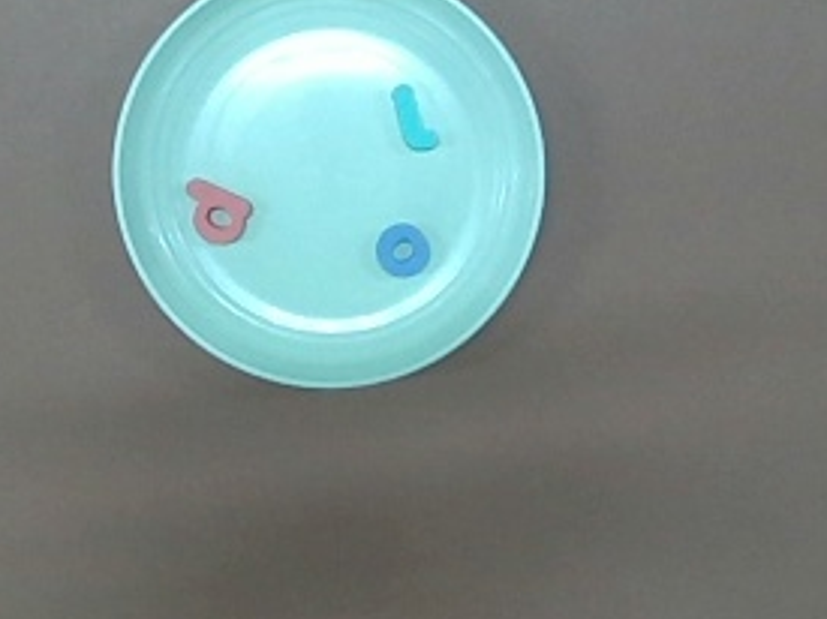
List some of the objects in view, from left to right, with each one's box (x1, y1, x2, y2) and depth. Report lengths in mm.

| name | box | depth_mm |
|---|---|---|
| red letter | [186, 177, 253, 246] | 552 |
| blue letter o | [376, 222, 430, 276] | 556 |

